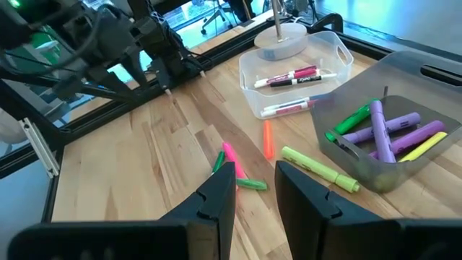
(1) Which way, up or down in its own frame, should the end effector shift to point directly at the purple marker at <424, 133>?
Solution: down
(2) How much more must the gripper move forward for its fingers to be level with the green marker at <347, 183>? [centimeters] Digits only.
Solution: 17.4
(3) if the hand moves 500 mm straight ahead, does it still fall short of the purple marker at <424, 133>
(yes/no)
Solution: No.
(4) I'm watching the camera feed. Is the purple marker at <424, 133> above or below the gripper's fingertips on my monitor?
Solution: Above.
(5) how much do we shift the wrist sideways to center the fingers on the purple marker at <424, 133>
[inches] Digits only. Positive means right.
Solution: +10.0
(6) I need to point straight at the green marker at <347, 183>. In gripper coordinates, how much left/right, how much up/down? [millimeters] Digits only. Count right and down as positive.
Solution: (+140, +121)
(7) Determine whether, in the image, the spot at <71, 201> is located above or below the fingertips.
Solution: Below.
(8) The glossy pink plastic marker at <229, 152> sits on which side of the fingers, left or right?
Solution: left
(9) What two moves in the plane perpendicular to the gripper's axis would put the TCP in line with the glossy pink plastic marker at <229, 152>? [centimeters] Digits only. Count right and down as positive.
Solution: (-2.2, +13.1)
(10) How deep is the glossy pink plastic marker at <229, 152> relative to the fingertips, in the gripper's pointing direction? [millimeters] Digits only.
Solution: 287
